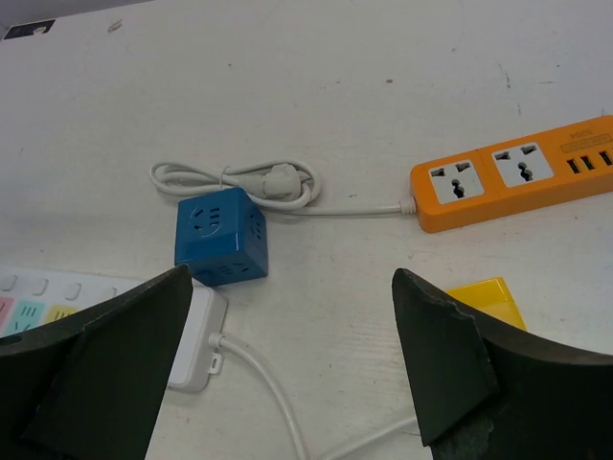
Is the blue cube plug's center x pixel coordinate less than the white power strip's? no
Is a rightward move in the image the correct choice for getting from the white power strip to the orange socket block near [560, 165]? yes
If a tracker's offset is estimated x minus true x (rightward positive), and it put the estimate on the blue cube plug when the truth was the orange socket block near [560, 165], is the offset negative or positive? negative
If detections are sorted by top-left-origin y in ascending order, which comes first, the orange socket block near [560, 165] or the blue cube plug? the orange socket block
